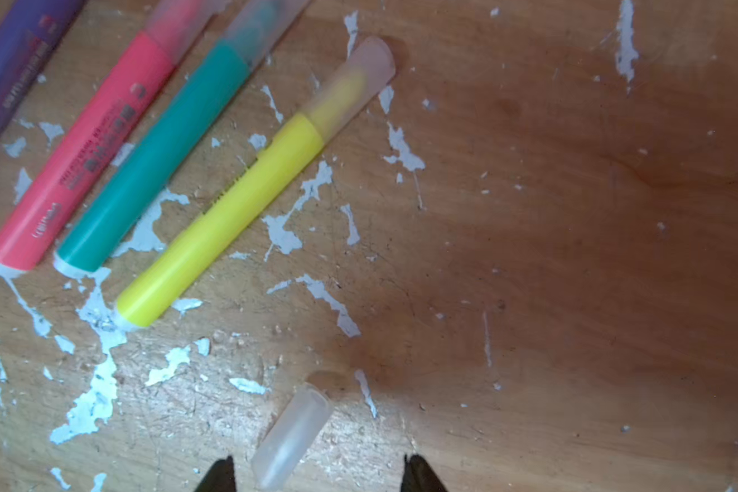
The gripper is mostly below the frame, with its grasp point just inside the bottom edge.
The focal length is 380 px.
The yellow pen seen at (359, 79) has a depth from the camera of 13 cm.
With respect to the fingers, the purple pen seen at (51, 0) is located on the left.
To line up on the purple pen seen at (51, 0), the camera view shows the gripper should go up.
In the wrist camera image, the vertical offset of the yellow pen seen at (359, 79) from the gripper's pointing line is 8 cm up.
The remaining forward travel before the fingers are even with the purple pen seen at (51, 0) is 10 cm.
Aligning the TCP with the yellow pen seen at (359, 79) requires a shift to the right.
